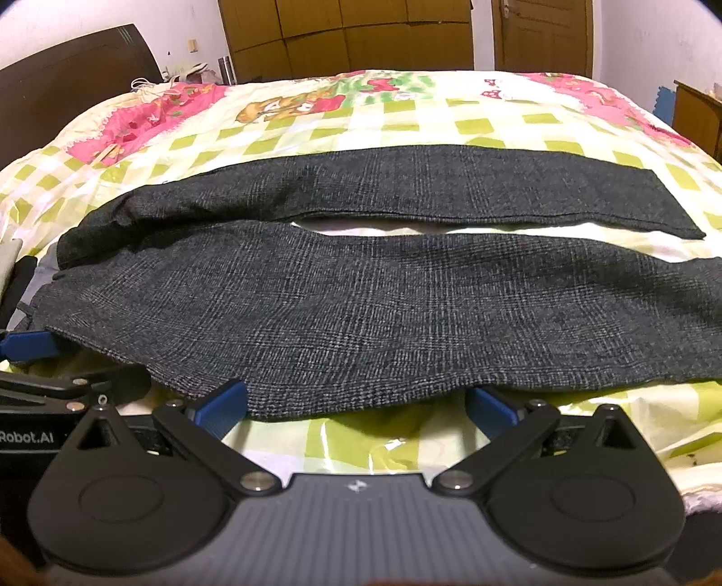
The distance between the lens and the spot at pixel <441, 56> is 1.69 m.
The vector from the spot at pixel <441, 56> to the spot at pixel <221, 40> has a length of 1.52 m.
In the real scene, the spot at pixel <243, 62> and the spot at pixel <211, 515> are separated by 2.63 m, point to point.
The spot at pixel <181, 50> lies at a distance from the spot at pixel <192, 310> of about 2.11 m.
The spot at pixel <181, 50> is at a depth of 1.33 m.
